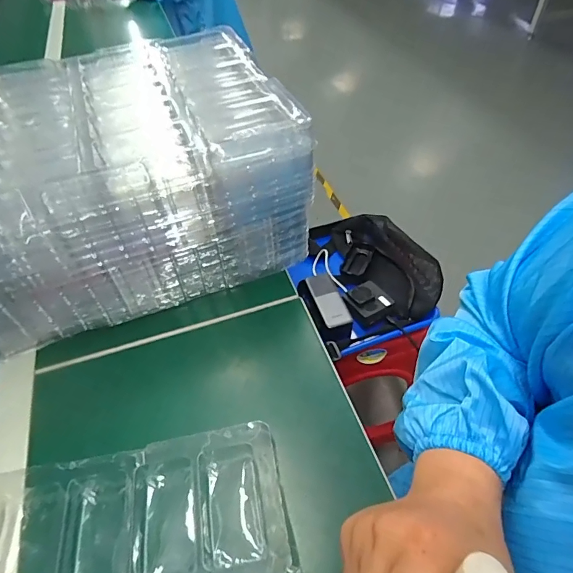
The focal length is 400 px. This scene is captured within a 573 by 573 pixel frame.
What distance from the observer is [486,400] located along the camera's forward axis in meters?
0.280

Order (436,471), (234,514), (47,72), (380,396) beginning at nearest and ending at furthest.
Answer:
(436,471) < (234,514) < (47,72) < (380,396)

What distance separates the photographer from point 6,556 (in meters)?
0.318

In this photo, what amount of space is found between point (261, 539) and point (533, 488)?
0.667ft

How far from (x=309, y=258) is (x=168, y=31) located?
1321mm

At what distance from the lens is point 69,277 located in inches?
15.58

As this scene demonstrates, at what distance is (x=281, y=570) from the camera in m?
0.311

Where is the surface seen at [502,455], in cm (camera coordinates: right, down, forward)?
(14.3, 11.2, 26.7)

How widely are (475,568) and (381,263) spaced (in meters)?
0.729

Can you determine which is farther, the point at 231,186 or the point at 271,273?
the point at 271,273

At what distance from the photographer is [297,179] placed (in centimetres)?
40.9

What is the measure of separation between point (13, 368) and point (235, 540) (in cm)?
29.8

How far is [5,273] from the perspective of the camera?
1.182 feet

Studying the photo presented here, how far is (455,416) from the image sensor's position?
29.8 centimetres

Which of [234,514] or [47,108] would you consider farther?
[47,108]

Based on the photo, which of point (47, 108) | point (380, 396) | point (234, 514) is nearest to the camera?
point (234, 514)

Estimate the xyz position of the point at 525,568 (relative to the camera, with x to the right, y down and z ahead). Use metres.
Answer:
(0.139, 0.164, 0.234)

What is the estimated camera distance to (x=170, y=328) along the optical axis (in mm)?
474

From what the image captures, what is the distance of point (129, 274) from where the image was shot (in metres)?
0.426

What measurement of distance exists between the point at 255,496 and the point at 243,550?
4.0 centimetres

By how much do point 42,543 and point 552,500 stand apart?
372mm

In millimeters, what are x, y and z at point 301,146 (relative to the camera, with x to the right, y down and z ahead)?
(14, -136, 391)
